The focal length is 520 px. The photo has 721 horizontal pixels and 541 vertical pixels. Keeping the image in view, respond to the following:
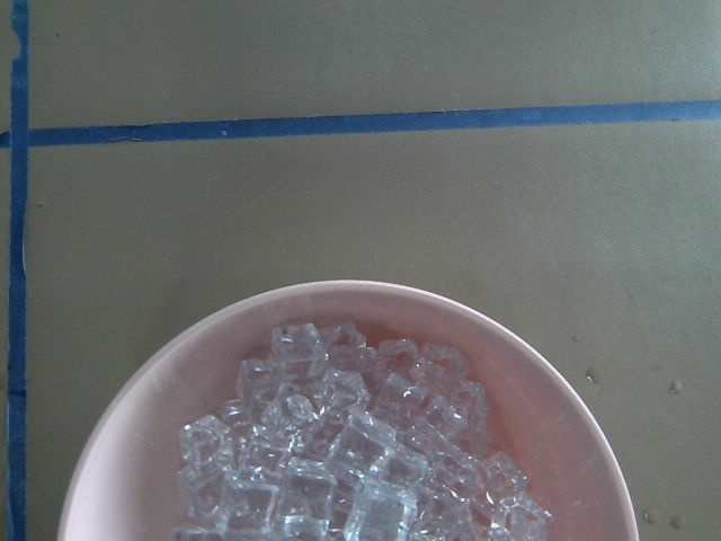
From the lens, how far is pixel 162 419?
0.722 ft

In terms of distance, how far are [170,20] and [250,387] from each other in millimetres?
210

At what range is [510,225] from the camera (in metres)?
0.287

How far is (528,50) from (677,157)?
0.102 meters

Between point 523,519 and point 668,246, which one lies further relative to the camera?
point 668,246

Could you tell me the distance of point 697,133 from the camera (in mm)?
289

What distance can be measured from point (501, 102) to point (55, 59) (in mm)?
252

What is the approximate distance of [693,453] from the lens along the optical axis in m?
0.280

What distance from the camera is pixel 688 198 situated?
0.943ft

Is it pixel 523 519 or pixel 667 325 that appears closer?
pixel 523 519

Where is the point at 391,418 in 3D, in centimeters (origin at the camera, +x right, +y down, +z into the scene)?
(1.3, 6.8, 23.7)

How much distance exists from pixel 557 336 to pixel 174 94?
251 millimetres

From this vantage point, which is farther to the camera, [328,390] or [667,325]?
[667,325]

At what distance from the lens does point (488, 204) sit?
288 mm

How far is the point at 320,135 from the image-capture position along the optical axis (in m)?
0.290

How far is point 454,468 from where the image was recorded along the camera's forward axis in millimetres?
238

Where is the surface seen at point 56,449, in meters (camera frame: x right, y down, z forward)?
(-0.165, 0.098, 0.281)

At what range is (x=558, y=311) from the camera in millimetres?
284

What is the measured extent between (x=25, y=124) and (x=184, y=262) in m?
0.119

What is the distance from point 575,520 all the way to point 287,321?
0.142 meters

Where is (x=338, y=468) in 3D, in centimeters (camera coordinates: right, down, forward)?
(-1.0, 8.9, 23.1)
